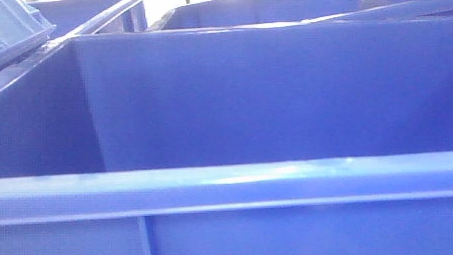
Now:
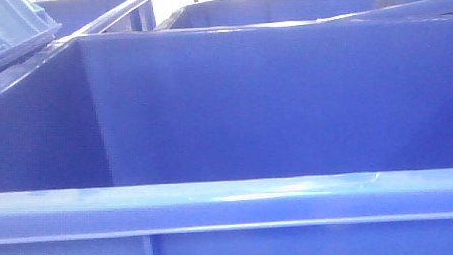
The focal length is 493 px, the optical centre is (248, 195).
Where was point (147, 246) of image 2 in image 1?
[141, 226]
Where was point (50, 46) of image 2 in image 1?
[45, 47]
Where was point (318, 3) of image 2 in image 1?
[307, 5]
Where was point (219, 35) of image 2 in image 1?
[210, 35]
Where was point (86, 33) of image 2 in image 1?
[80, 34]
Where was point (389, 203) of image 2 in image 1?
[367, 182]
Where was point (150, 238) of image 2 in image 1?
[144, 219]
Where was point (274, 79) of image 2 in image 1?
[263, 77]
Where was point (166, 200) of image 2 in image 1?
[160, 181]
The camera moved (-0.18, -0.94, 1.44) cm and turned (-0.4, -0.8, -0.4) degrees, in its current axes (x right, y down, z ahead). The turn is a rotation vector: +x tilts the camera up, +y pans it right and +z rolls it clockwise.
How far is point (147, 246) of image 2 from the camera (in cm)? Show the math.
In image 1: (141, 226)
Lens distortion: small
Without the rotation = (141, 226) rotated by (0.4, 0.8, 0.4) degrees = (148, 222)
Parallax in y = 222 - 246 = -24 px
Pixels from centre = 222 - 195 = 27 px
Depth = (focal length * move down - pixels from centre * move ahead) / parallax = (493 * (-0.94) - 27 * 1.44) / (-24) = (-463.42 - 38.88) / (-24) = -502.3 / (-24) = 20.9 cm
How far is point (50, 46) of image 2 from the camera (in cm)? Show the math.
In image 1: (45, 47)
Lens distortion: small
Without the rotation = (45, 47) rotated by (0.4, 0.8, 0.4) degrees = (54, 43)
Parallax in x = 54 - 50 = 4 px, too small to triangulate
Depth by eye ~ 44.7 cm
